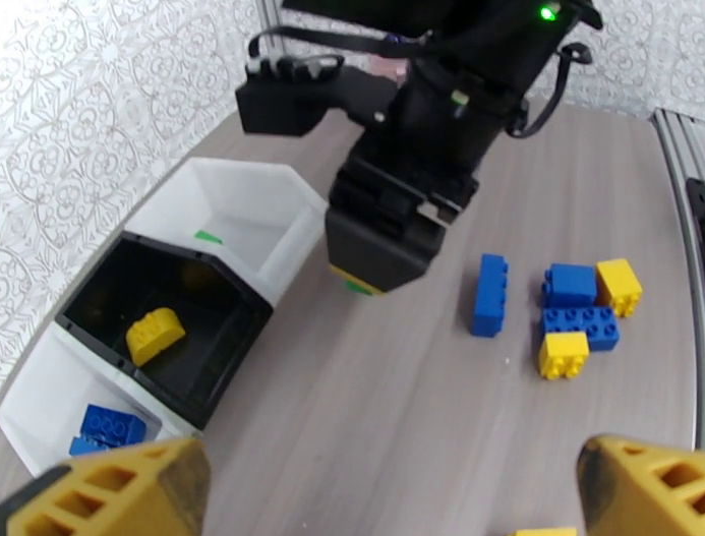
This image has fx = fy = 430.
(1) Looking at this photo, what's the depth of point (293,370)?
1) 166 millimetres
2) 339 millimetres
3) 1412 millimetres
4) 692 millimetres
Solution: 2) 339 millimetres
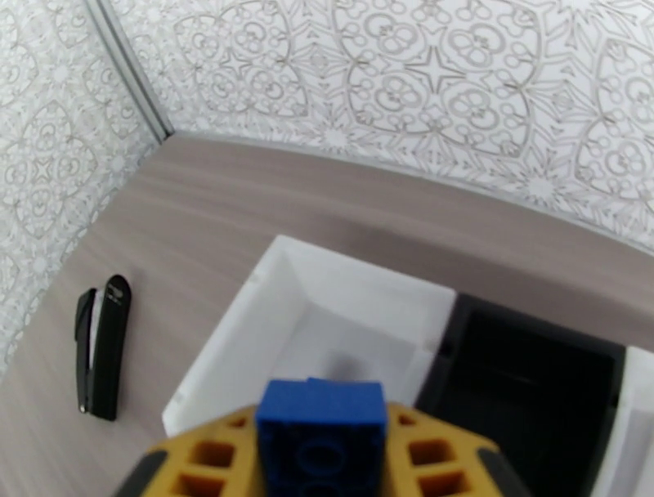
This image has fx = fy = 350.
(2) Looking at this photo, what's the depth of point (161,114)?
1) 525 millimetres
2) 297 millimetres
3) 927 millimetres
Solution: 1) 525 millimetres
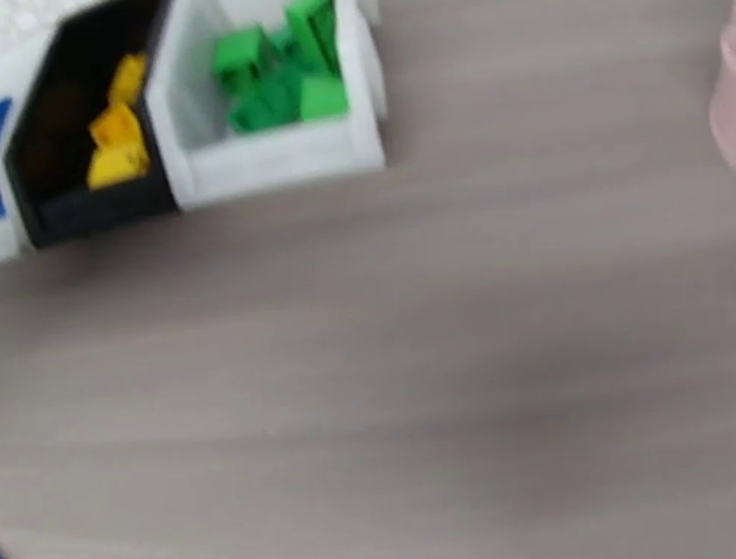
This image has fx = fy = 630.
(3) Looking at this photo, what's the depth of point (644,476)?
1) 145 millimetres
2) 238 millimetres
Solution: 2) 238 millimetres
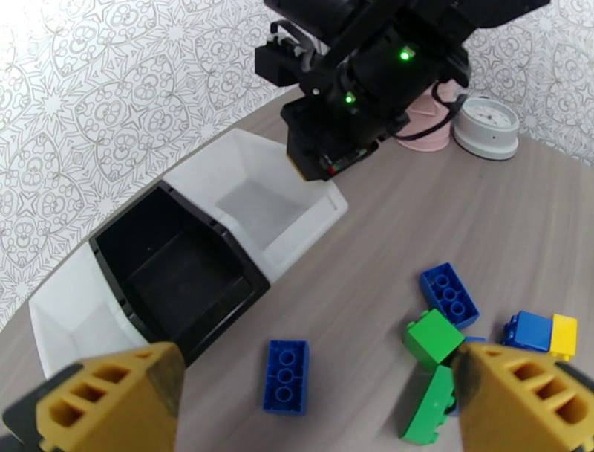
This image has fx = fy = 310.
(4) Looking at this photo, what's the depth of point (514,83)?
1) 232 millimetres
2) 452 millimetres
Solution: 2) 452 millimetres
